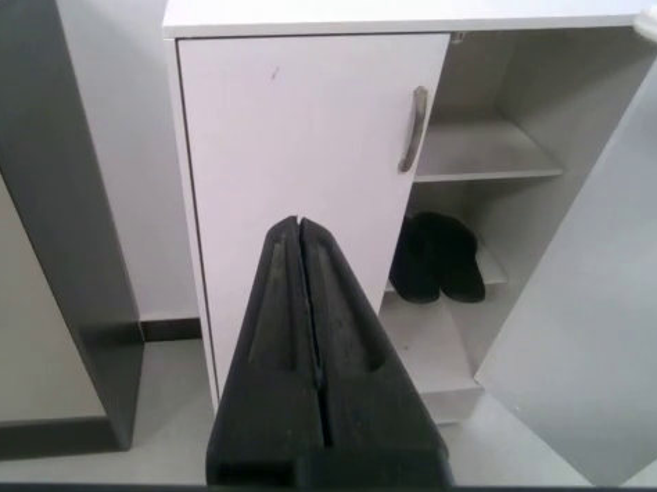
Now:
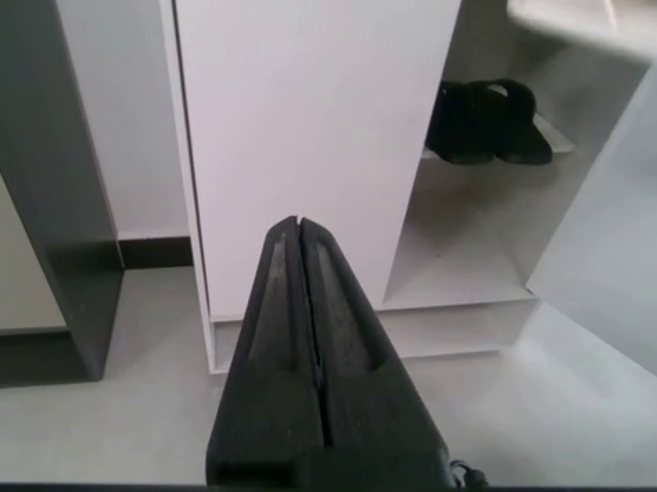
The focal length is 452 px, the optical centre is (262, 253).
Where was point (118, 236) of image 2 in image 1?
[140, 317]
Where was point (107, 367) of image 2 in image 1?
[134, 437]
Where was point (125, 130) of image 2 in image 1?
[148, 243]
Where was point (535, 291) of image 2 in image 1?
[481, 382]
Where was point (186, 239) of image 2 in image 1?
[196, 317]
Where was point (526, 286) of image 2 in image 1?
[474, 377]
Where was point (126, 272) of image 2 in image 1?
[146, 345]
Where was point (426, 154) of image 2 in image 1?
[389, 287]
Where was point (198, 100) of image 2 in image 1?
[214, 280]
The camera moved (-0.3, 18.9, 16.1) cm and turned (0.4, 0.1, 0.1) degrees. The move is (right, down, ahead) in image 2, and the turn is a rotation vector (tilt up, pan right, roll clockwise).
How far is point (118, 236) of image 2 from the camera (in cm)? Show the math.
Match in image 1: (140, 317)
Lens distortion: small
With the camera's turn undone = (140, 317) rotated by (-0.4, -0.1, -0.1) degrees = (139, 320)
Disparity in y = 320 - 236 = 84 px
Pixels from centre = 320 - 253 = 67 px
Depth = (focal length * move down - pixels from centre * move ahead) / disparity = (452 * 18.9 - 67 * 16.1) / 84 = (8542.8 - 1078.7) / 84 = 7464.1 / 84 = 88.9 cm
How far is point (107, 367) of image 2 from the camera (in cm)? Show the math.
Match in image 1: (134, 437)
Lens distortion: small
With the camera's turn undone = (134, 437) rotated by (-0.4, -0.1, -0.1) degrees = (133, 441)
Disparity in y = 441 - 367 = 74 px
Pixels from centre = 441 - 253 = 188 px
Depth = (focal length * move down - pixels from centre * move ahead) / disparity = (452 * 18.9 - 188 * 16.1) / 74 = (8542.8 - 3026.8) / 74 = 5516 / 74 = 74.5 cm
